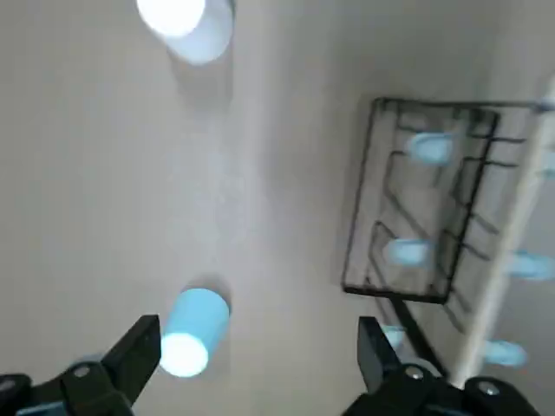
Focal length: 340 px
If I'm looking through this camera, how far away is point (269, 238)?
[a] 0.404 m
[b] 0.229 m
[a]
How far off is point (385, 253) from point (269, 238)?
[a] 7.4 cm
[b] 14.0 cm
[b]
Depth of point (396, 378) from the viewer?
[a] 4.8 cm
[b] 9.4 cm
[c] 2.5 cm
[b]
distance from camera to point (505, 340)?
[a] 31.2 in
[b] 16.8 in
[b]
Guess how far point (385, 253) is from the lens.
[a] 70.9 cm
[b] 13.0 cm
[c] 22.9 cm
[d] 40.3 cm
[d]
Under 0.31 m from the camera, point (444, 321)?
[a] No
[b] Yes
[a]
